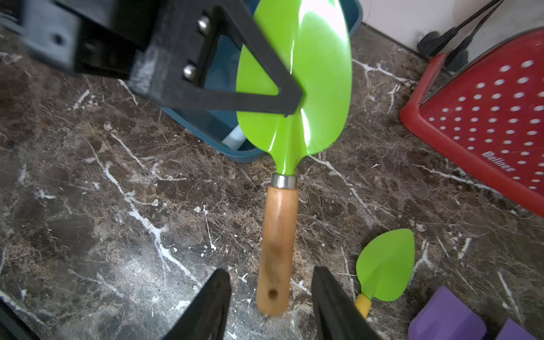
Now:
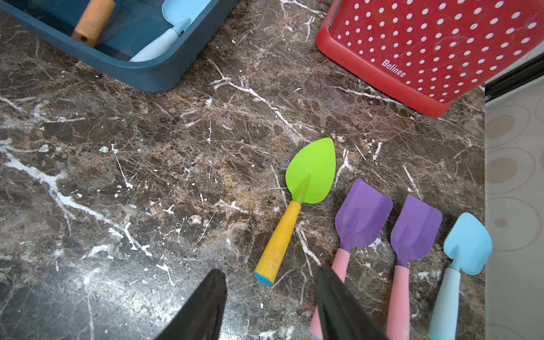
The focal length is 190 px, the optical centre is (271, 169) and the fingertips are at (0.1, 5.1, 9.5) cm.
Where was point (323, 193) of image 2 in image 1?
[398, 291]
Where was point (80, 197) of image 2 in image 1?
[175, 252]
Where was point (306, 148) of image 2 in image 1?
[383, 236]
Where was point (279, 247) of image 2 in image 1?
out of view
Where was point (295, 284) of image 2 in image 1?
out of view
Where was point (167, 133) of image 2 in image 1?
[249, 200]
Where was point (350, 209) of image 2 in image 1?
[426, 319]
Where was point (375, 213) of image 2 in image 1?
[458, 331]
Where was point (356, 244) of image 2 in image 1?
out of view
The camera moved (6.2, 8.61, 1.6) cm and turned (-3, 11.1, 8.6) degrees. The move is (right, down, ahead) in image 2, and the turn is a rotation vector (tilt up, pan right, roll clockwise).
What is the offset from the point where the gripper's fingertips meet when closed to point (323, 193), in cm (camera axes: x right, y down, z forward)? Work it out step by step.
Match in image 1: (398, 291)
Lens distortion: small, but non-square pixels can throw off triangulation
Estimated depth ≈ 28.7 cm
Right of the camera ≈ 8.0 cm
Down from the camera ≈ 3.4 cm
Offset = (right, down, depth) − fingertips = (8.0, 3.4, 28.7) − (0.1, 5.1, 9.5) = (7.9, -1.7, 19.2) cm
Between the fingers? no
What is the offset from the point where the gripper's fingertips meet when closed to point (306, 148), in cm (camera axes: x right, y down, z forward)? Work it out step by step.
Match in image 1: (383, 236)
Lens distortion: small, but non-square pixels can throw off triangulation
Estimated depth ≈ 29.5 cm
Right of the camera ≈ 5.6 cm
Down from the camera ≈ -3.0 cm
Offset = (right, down, depth) − fingertips = (5.6, -3.0, 29.5) − (0.1, 5.1, 9.5) = (5.5, -8.1, 20.0) cm
Between the fingers? no
